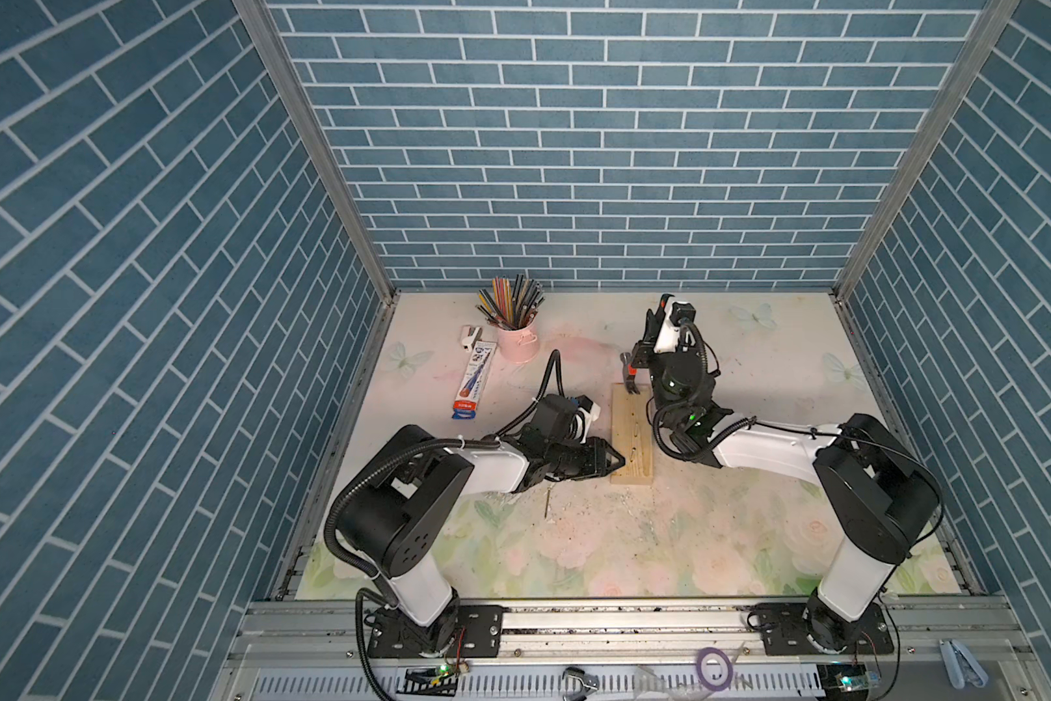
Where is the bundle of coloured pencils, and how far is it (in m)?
(506, 304), 1.044 m
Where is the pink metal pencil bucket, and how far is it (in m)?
(517, 346), 1.032 m
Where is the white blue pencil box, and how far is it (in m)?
(467, 399), 1.009 m
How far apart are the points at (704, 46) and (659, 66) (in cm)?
8.0
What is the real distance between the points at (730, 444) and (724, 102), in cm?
64.6
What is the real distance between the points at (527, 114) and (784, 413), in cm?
79.7
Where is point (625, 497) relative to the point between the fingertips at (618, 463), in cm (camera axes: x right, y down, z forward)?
1.3, 6.0, -1.2
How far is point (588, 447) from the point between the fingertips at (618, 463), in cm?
10.3
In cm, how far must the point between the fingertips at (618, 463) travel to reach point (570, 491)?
10.4
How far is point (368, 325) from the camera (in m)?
1.20
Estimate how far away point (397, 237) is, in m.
1.14
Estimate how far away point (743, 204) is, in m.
1.07
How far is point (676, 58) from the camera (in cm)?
83.2
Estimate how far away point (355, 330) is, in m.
1.13
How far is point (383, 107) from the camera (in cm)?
90.5
